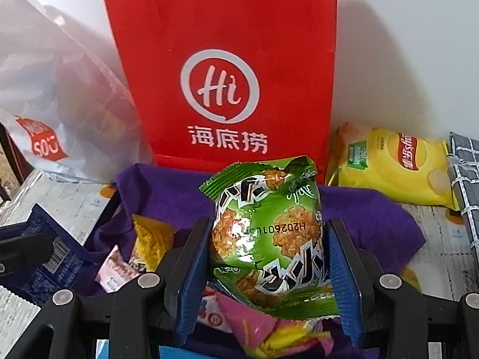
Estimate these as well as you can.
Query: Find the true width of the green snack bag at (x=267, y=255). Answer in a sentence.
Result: To grasp the green snack bag at (x=267, y=255), the gripper must open about 1.6 in.
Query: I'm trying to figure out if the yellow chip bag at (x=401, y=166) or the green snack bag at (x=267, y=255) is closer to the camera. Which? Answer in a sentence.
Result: Comparing the yellow chip bag at (x=401, y=166) and the green snack bag at (x=267, y=255), the smaller distance from the camera belongs to the green snack bag.
